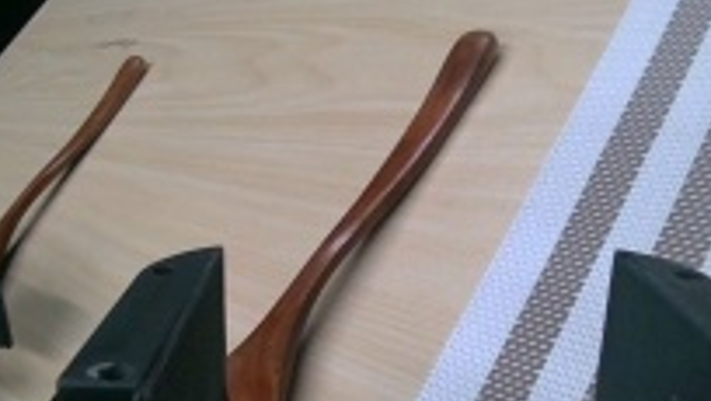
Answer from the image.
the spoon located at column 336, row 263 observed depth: 8.1 in
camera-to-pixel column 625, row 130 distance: 7.4 in
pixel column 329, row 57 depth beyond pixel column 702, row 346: 8.4 in
